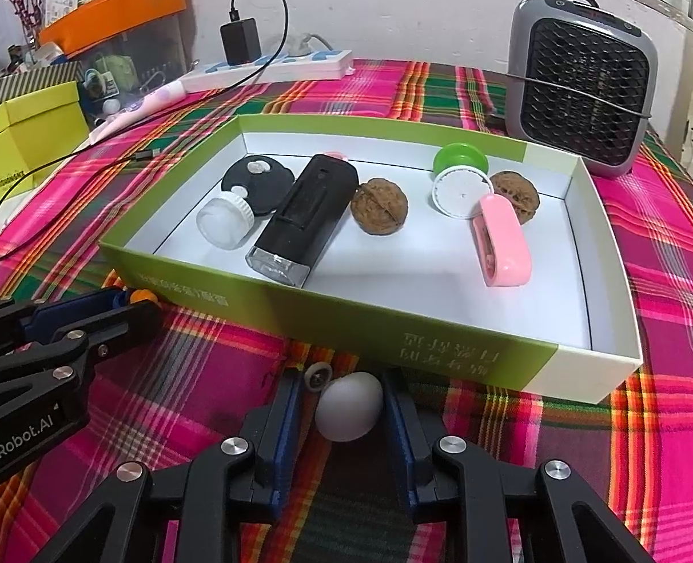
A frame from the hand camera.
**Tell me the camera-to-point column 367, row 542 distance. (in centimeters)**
Relative to the camera, point column 367, row 542 sits at a depth of 9.1 centimetres.

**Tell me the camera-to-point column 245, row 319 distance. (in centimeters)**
Relative to the camera, point column 245, row 319 sits at a depth of 14.3 centimetres.

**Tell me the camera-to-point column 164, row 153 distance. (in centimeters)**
Relative to the camera, point column 164, row 153 sits at a depth of 28.6 centimetres.

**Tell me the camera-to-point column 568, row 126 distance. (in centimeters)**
Relative to the camera, point column 568, row 126 sits at a depth of 20.2 centimetres.

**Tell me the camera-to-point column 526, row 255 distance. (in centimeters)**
Relative to the camera, point column 526, row 255 sits at a depth of 14.0 centimetres.

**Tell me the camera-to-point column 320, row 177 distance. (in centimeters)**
Relative to the camera, point column 320, row 177 sits at a depth of 16.3 centimetres.

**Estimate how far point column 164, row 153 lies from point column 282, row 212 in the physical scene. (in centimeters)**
distance from point column 282, row 212 to point column 164, row 153 is roughly 21.3 centimetres

